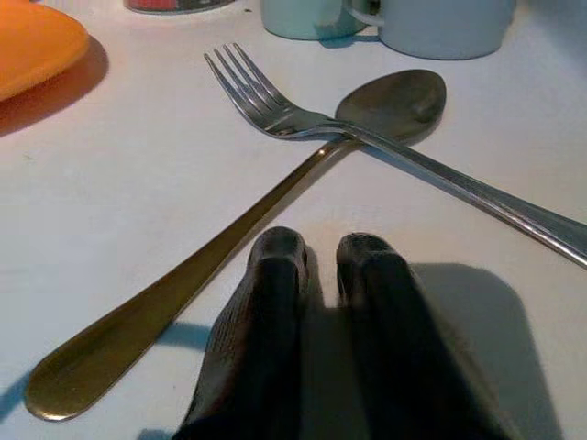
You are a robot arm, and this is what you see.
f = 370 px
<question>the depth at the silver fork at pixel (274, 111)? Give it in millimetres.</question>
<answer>That's 166 millimetres.</answer>
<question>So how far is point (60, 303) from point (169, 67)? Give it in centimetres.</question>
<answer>Straight line: 15.0 centimetres.</answer>
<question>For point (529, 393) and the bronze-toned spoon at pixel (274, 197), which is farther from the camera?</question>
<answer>The bronze-toned spoon at pixel (274, 197) is further.</answer>
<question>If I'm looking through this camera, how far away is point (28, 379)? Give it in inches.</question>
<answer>3.3 inches from the camera.</answer>
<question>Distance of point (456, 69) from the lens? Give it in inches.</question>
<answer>I'd say 7.3 inches.</answer>
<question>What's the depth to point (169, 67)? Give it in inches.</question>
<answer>About 8.0 inches from the camera.</answer>
